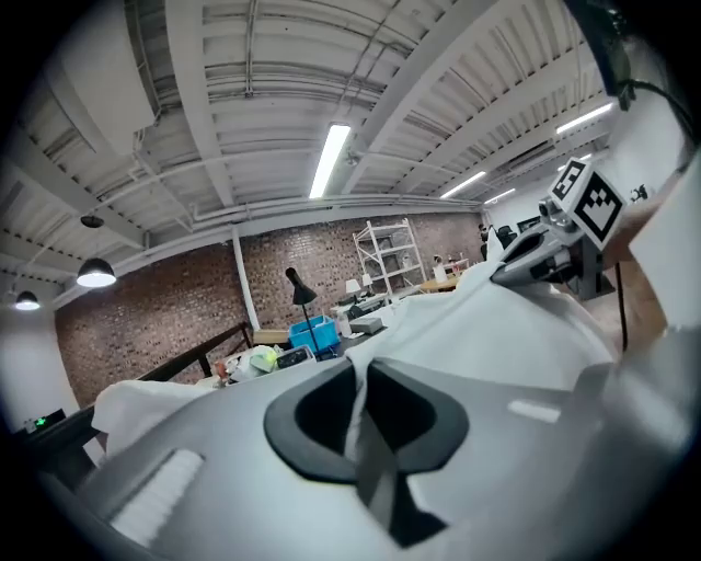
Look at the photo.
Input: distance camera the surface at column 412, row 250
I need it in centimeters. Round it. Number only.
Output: 374
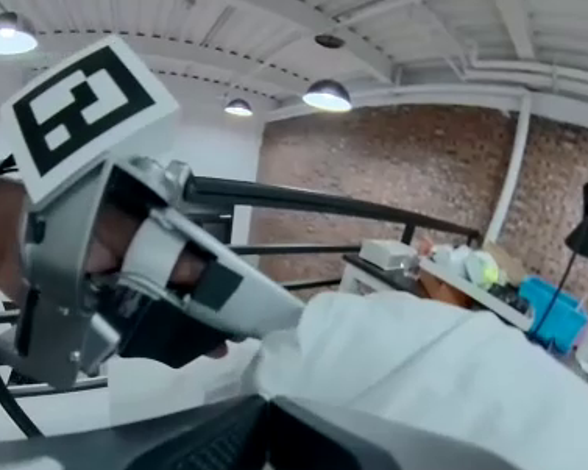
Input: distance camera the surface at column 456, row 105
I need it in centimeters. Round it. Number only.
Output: 252
